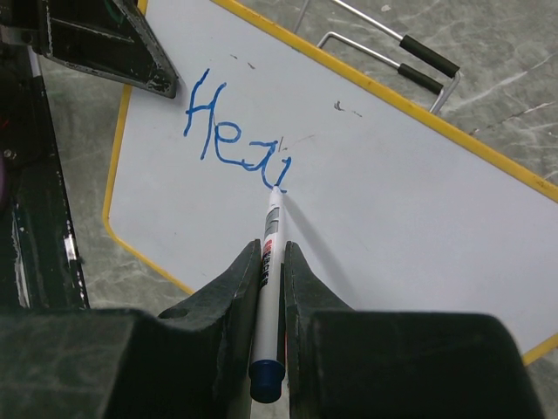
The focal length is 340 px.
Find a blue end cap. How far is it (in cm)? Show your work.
Location: (266, 373)
Opposite edges: (266, 360), (266, 402)
Span in pixels = 402 - 360 = 42 px
Actual span ~ 1.0 cm
Distance from the camera = focal length * actual span / span in pixels = 340 * 1.0 / 42 = 8.1 cm
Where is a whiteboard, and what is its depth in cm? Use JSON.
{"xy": [410, 218], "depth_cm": 18.5}
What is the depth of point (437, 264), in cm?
18.9
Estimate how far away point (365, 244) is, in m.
0.20
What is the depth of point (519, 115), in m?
0.36
